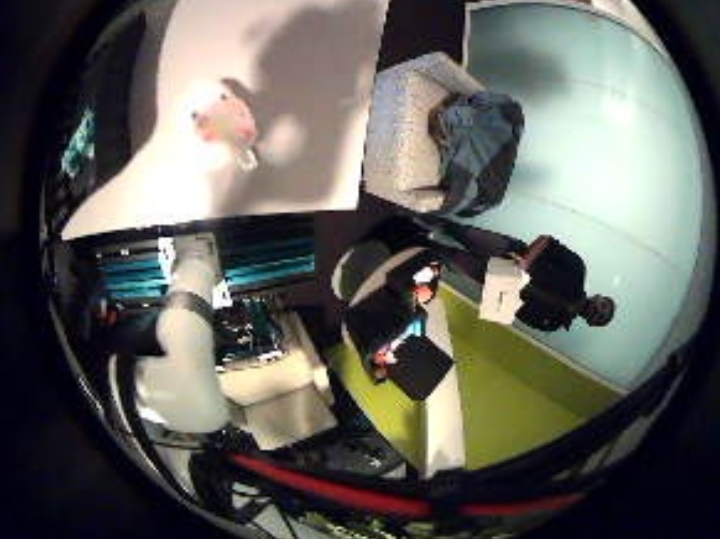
**How far away from the viewer does the spot at pixel [253, 347] sit? Answer in a sentence.**
The range from the camera to the spot at pixel [253, 347] is 63.3 centimeters.

**Give the 3D distance separating the spot at pixel [218, 189] and the spot at pixel [253, 347]. Answer in a sentence.**
The spot at pixel [253, 347] lies at a distance from the spot at pixel [218, 189] of about 58.5 centimeters.

**Depth-wise, the spot at pixel [233, 233] or the spot at pixel [409, 63]: which comes first? Answer in a sentence.**
Of the spot at pixel [233, 233] and the spot at pixel [409, 63], the camera is closer to the spot at pixel [233, 233].

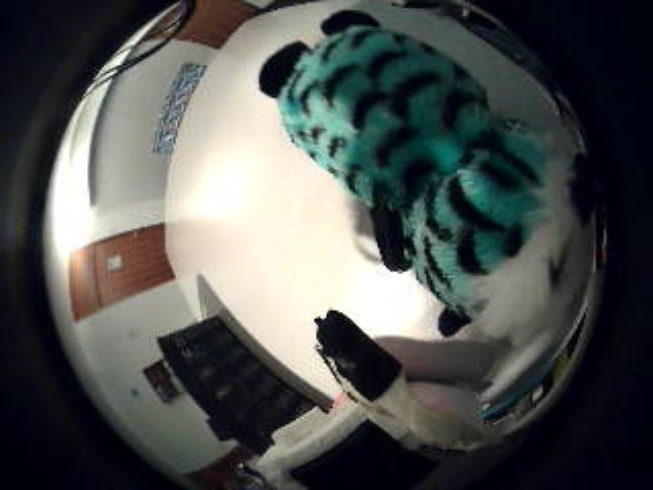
**How far away from the viewer does the spot at pixel [278, 344] sit? Answer in a sentence.**
The range from the camera to the spot at pixel [278, 344] is 17.5 centimeters.

**Give the 3D distance separating the spot at pixel [245, 241] and the spot at pixel [207, 335]. Answer in a sentence.**
The spot at pixel [207, 335] lies at a distance from the spot at pixel [245, 241] of about 21.9 centimeters.

**Depth-wise, the spot at pixel [207, 335] or the spot at pixel [280, 325]: which comes first? Answer in a sentence.**
Of the spot at pixel [207, 335] and the spot at pixel [280, 325], the camera is closer to the spot at pixel [280, 325].

